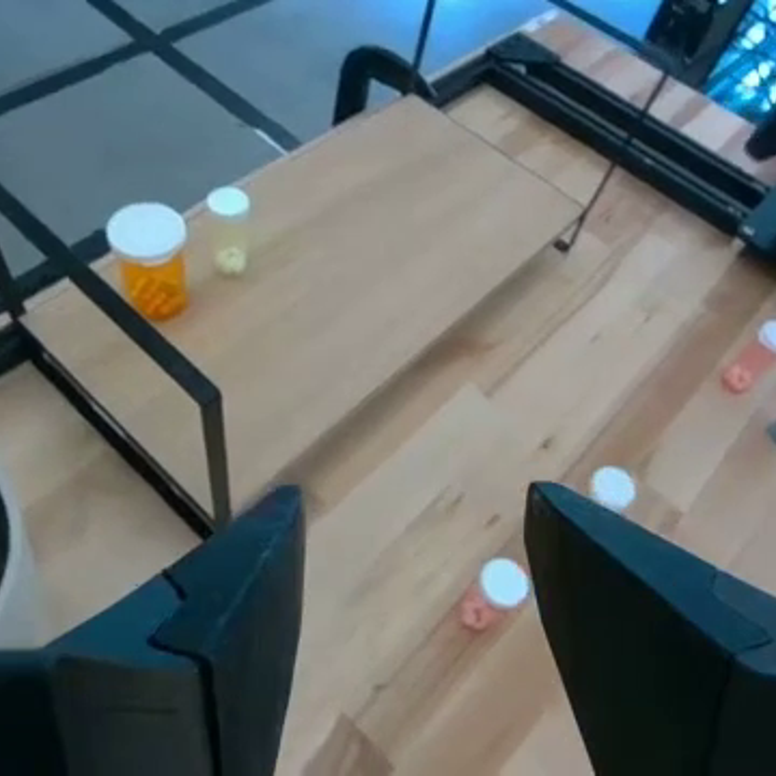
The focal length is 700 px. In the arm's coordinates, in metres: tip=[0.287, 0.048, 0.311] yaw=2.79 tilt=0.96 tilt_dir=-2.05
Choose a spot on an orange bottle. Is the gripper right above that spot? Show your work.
Orange bottle: pixel (145, 229)
Where the gripper would land: (274, 766)
Offset right in the image ≈ -0.102 m
Offset up in the image ≈ 0.274 m
Image right, in the arm's axes = (cos(yaw), sin(yaw)) = (cos(2.79), sin(2.79)) = (-0.939, 0.344)
Image up, in the arm's axes = (-sin(yaw), cos(yaw)) = (-0.344, -0.939)
Move = offset right × image right + offset up × image up = -0.102 × (-0.939, 0.344) + 0.274 × (-0.344, -0.939) = (0.002, -0.292) m
New position = tip + move = (0.287, 0.048) + (0.002, -0.292) = (0.289, -0.244) m
Distance to move = √(0.002² + (-0.292)²) = 0.292 m
Lined up (within 0.02 m)? 0.292 ≥ 0.02, so no
